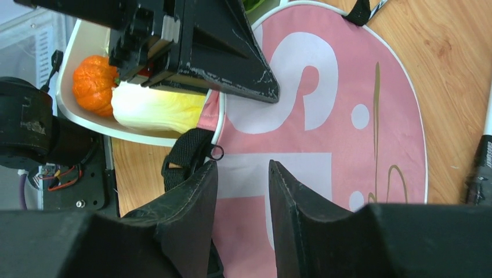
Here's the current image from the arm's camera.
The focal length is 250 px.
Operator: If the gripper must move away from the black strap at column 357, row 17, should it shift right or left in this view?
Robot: Left.
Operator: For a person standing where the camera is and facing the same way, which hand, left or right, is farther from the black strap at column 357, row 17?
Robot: Left.
